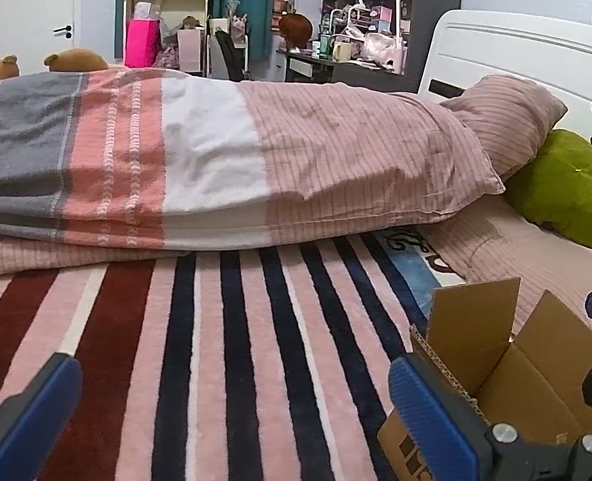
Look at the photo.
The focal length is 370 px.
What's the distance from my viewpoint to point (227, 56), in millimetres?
1837 millimetres or so.

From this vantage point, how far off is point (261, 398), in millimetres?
363 millimetres or so.

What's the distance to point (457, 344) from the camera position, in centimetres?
Approximately 30.3 centimetres.

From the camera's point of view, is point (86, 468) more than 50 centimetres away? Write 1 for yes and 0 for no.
0

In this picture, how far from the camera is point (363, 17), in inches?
76.9 inches.

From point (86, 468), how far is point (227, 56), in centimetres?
Looks like 202.2 centimetres.

